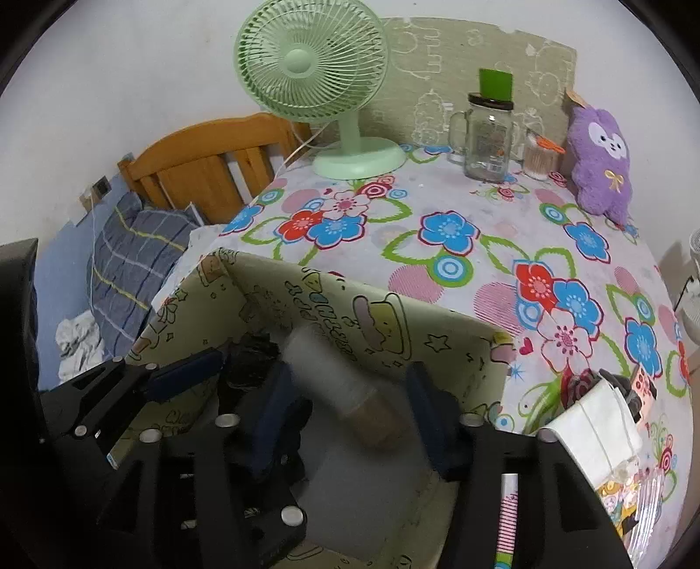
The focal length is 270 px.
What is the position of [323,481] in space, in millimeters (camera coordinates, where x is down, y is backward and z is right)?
(122, -151, -16)

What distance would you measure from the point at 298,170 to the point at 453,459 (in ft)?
1.686

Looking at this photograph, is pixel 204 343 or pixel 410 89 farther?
pixel 410 89

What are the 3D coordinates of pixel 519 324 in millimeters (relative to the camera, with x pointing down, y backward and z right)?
(23, -209, 156)

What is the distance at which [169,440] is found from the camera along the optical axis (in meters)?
0.064

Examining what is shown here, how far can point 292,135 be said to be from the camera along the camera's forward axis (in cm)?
51.4

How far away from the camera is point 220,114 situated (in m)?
0.534

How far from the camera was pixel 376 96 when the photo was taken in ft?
1.403

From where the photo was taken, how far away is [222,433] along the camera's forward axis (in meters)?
0.069

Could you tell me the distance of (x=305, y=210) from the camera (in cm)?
36.8

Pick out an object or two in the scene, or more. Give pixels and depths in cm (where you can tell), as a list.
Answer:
- black roll (252,359): 15.8 cm
- blurred whitish roll (341,381)

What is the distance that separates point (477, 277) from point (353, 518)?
0.780ft

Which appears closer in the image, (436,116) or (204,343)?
(204,343)

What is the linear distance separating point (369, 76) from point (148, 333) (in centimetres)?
36.0

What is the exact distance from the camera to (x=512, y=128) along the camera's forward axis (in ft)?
0.950

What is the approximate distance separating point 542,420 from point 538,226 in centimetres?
25.3

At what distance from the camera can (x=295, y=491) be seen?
0.483 feet

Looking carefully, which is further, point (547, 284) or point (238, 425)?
point (547, 284)
